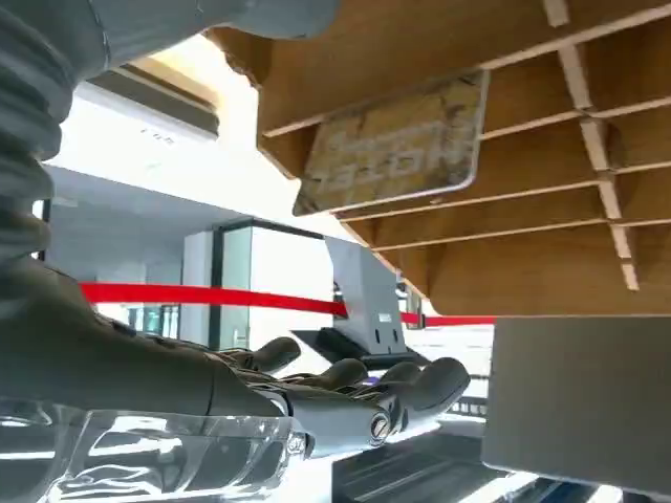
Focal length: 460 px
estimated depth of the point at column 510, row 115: 13 cm
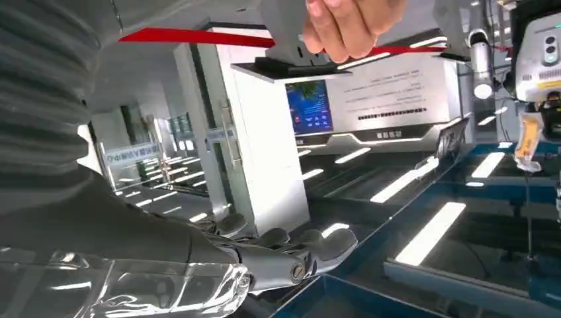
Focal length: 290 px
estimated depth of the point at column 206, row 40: 113 cm
